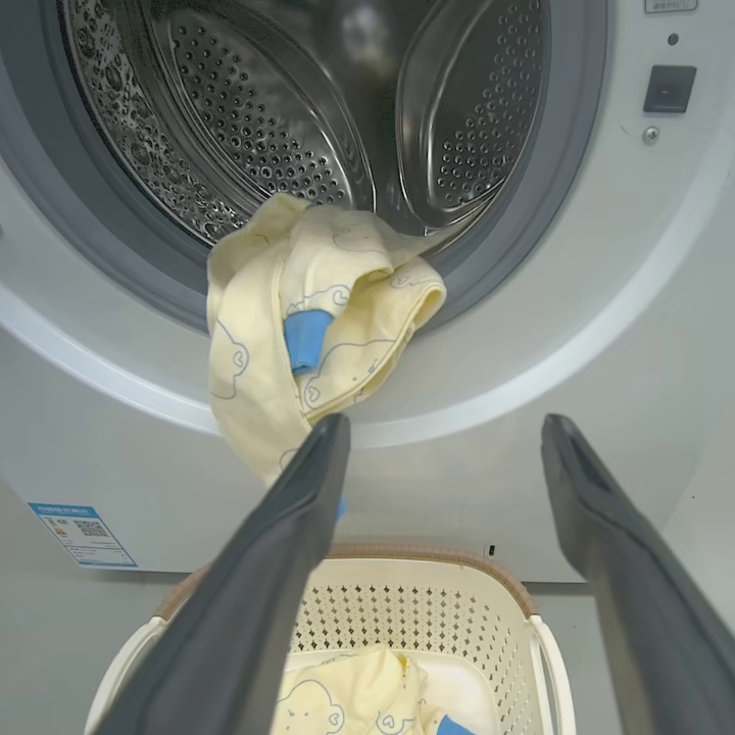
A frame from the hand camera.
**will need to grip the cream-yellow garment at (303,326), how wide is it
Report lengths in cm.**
16.3 cm

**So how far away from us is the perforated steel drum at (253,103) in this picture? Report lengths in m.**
0.572 m

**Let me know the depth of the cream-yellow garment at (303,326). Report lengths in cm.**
29.4 cm

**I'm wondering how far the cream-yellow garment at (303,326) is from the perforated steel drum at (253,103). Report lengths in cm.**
41.1 cm

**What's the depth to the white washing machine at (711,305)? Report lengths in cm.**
30.0 cm

